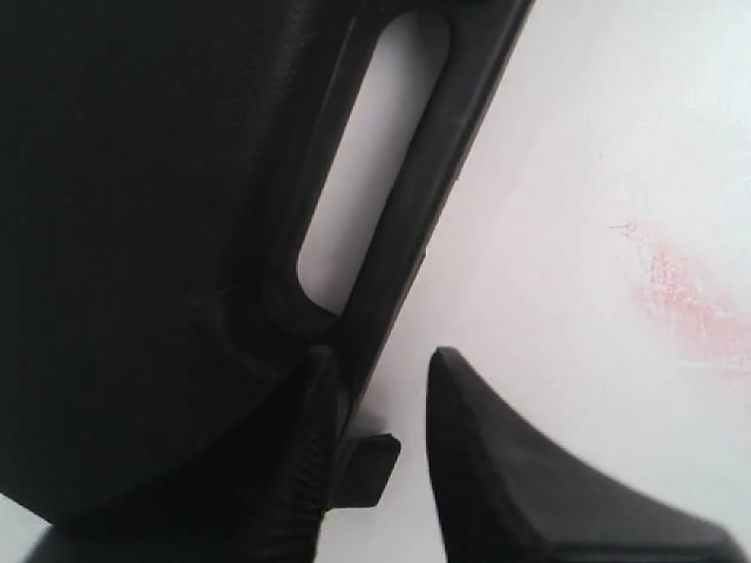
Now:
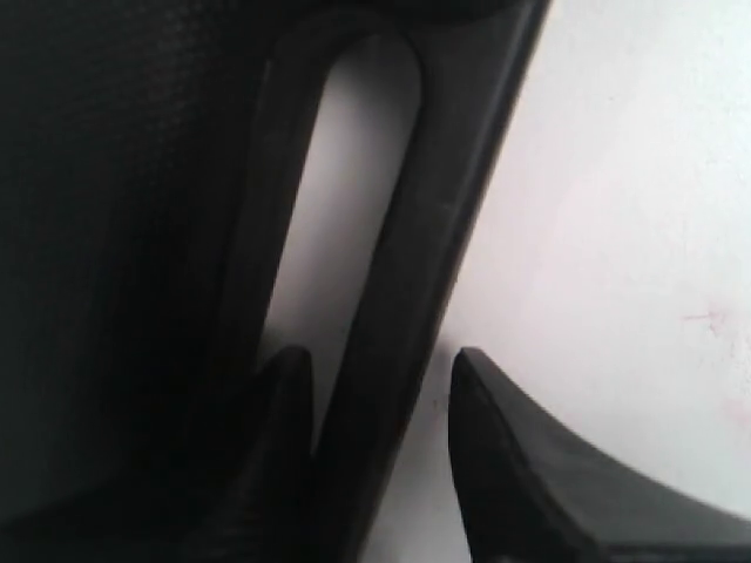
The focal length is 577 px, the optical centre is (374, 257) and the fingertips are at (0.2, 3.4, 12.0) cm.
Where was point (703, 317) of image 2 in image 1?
[621, 227]
